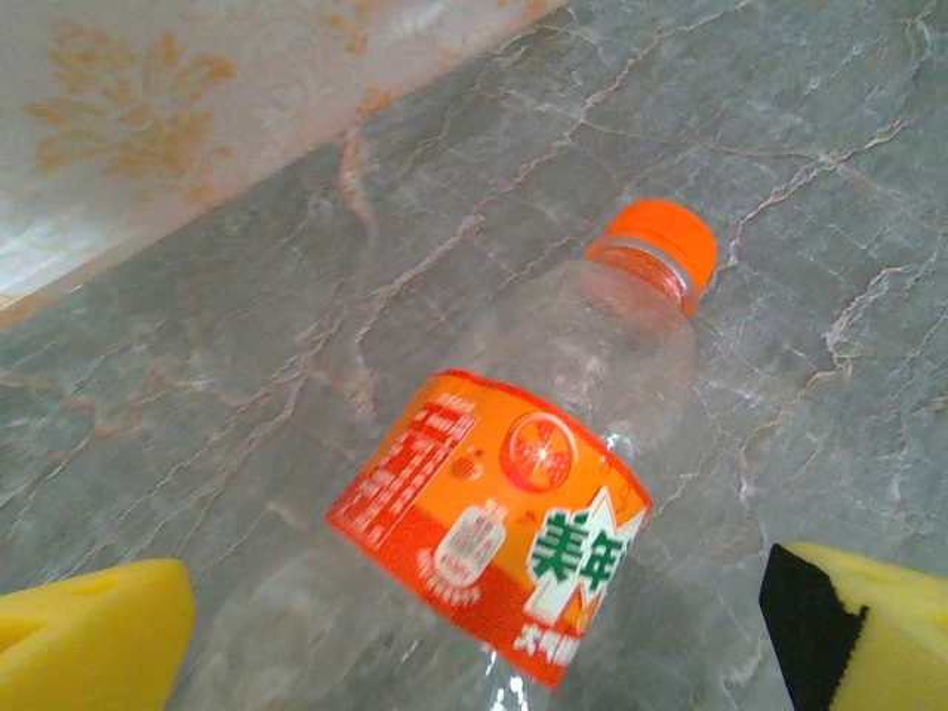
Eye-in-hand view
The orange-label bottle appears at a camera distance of 10.1 centimetres.
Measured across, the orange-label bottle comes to 5.3 centimetres.
